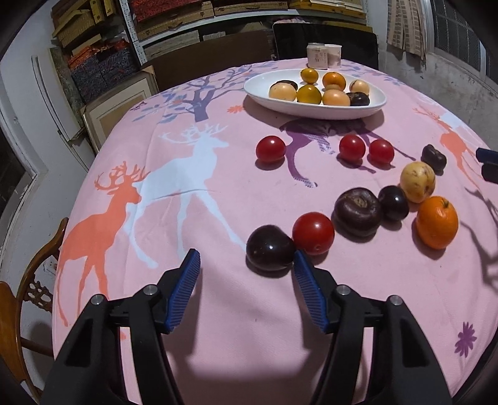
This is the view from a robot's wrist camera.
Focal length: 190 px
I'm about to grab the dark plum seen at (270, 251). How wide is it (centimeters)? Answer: I'd say 3.2cm.
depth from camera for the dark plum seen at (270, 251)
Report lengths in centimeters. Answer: 11.3cm, roughly.
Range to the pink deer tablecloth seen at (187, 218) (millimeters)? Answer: 166mm.
